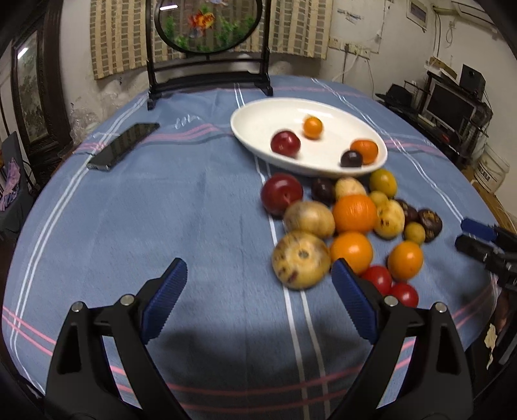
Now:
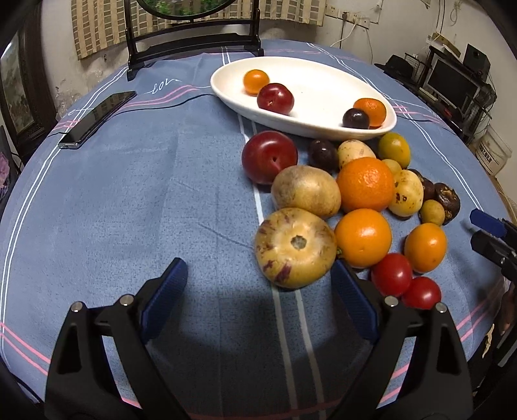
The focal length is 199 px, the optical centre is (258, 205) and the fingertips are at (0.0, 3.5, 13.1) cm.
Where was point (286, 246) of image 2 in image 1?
[295, 257]
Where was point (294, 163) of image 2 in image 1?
[300, 198]
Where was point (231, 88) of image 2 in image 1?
[248, 131]
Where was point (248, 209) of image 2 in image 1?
[265, 233]
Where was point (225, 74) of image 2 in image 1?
[241, 116]
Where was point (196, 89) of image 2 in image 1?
[217, 128]
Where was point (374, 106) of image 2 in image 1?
[368, 147]
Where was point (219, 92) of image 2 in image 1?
[238, 135]
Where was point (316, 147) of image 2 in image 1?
[317, 186]
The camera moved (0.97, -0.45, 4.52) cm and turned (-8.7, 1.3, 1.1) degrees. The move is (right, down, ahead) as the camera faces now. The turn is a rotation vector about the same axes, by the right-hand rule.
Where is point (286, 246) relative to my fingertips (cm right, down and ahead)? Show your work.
Same point in image 1: (295, 257)
Lens distortion: too large to triangulate
Depth ~ 9.7 cm
Right of the camera = (x - centre x) * depth / focal length = (286 - 258) * 9.7 / 199 = 1.4 cm
Down from the camera = (y - centre y) * depth / focal length = (246 - 205) * 9.7 / 199 = 2.0 cm
Offset = (right, down, depth) - fingertips = (1.4, 2.0, 9.7) - (0.0, 3.5, 13.1) = (1.4, -1.5, -3.4) cm
Between the fingers? no
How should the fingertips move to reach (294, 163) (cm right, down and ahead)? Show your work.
Same point in image 1: (300, 198)
Lens distortion: small
Without the rotation = (300, 198) rotated by (8.7, -1.3, -1.1) degrees = (296, 167)
Disparity in y = 167 - 163 = 4 px, too small to triangulate
Depth ~ 13.8 cm
Right of the camera = (x - centre x) * depth / focal length = (294 - 258) * 13.8 / 199 = 2.5 cm
Down from the camera = (y - centre y) * depth / focal length = (163 - 205) * 13.8 / 199 = -2.9 cm
Offset = (right, down, depth) - fingertips = (2.5, -2.9, 13.8) - (0.0, 3.5, 13.1) = (2.5, -6.4, 0.7) cm
Between the fingers? no
